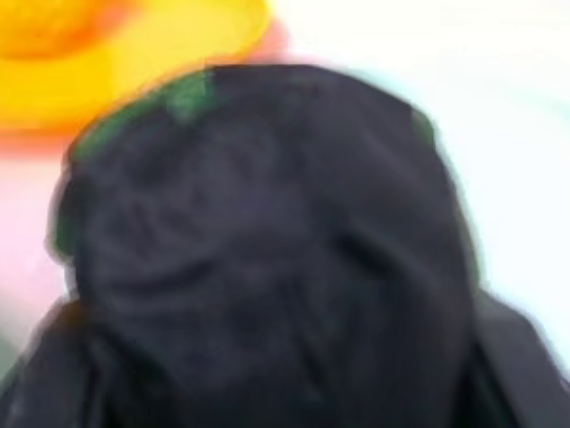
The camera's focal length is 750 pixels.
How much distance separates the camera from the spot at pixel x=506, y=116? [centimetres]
It's 31.4 centimetres away.
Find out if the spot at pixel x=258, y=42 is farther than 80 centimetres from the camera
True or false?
False
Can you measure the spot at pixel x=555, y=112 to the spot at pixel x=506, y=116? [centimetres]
1.9 centimetres
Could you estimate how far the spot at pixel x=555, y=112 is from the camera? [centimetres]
31.5 centimetres.
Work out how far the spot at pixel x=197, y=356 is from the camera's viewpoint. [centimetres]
Roughly 6.2 centimetres from the viewpoint.
